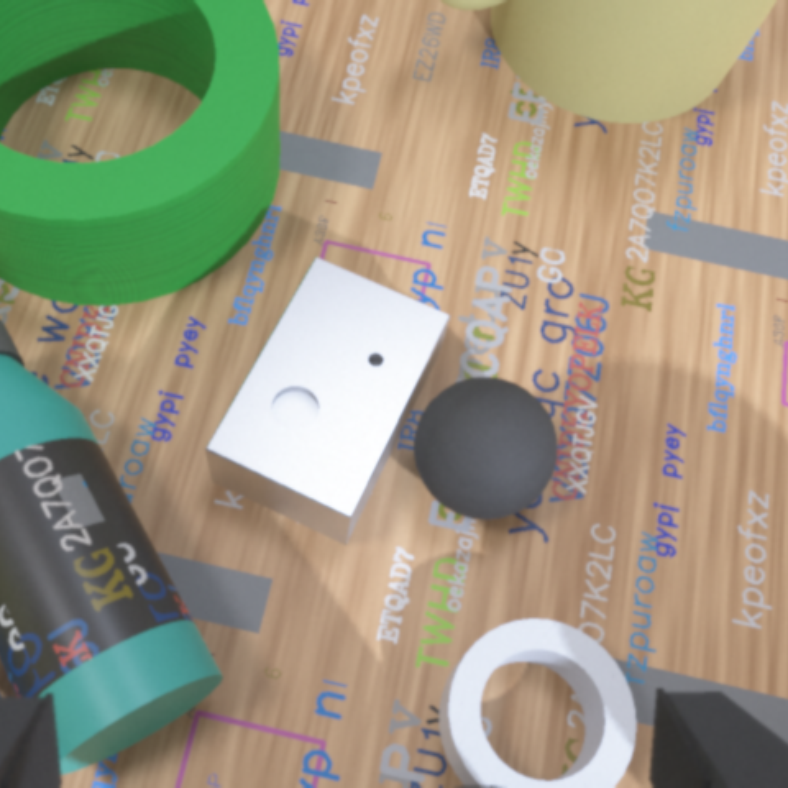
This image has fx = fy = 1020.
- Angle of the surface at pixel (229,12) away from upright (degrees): 90
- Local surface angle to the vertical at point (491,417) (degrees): 84
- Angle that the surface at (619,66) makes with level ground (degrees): 86
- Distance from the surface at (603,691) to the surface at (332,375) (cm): 11
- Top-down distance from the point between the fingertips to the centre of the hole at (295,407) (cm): 10
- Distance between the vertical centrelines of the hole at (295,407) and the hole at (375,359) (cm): 3
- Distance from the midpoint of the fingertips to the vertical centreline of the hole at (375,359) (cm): 11
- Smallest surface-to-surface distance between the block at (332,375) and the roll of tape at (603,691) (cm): 4
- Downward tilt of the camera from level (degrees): 65
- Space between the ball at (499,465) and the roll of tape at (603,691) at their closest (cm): 3
